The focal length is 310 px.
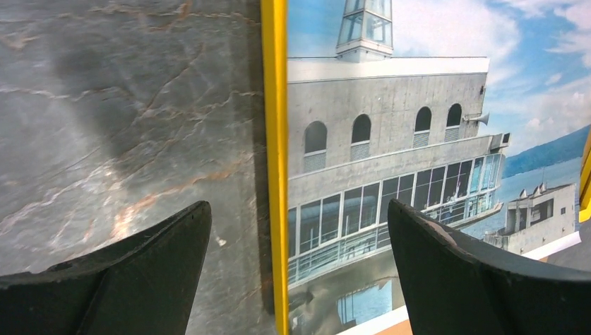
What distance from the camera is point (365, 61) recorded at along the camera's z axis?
189 mm

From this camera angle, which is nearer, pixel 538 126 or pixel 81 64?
pixel 81 64

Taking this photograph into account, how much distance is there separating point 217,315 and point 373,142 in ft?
0.553

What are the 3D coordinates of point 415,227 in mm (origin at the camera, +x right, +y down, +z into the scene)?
(44, 22, 111)

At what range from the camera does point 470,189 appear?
0.274 metres

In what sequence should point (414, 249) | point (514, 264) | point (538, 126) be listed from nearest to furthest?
1. point (514, 264)
2. point (414, 249)
3. point (538, 126)

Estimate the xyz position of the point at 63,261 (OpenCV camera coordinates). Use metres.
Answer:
(-0.125, 0.051, 0.166)

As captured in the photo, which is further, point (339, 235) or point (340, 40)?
point (339, 235)

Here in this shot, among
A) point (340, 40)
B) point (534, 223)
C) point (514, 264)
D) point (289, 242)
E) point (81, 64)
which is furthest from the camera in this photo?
point (534, 223)

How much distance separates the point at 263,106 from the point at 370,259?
148 millimetres

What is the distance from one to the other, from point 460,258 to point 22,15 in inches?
7.17

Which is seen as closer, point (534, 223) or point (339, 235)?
point (339, 235)

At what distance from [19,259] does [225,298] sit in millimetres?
121

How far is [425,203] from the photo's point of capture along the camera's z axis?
0.825 ft

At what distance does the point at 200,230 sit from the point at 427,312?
9.5cm

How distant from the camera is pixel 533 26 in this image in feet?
0.811

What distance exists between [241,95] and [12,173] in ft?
0.372

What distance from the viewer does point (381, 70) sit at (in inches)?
7.76

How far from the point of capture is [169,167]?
0.562 ft

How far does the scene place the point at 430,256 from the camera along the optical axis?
0.098 meters

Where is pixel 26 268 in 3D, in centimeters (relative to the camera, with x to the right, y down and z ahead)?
(-14.0, 5.3, 16.0)

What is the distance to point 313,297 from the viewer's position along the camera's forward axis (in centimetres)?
23.0

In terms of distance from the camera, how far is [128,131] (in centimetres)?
15.6
